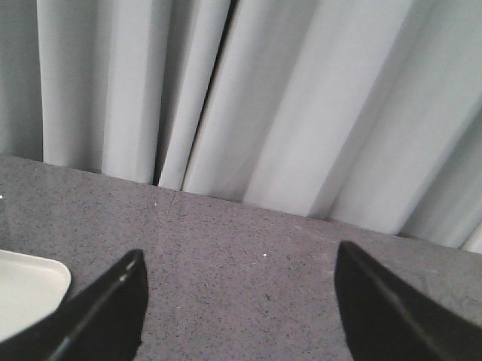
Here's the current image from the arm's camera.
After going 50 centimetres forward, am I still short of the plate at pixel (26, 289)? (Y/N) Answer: N.
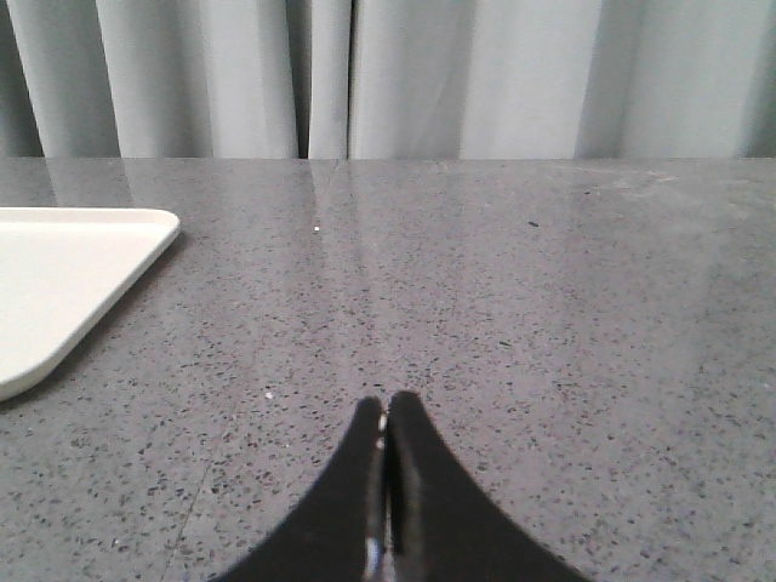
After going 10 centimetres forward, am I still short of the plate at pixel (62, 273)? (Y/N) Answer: Y.
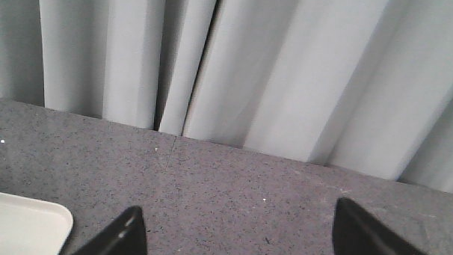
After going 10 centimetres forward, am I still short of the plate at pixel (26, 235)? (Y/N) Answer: Y.
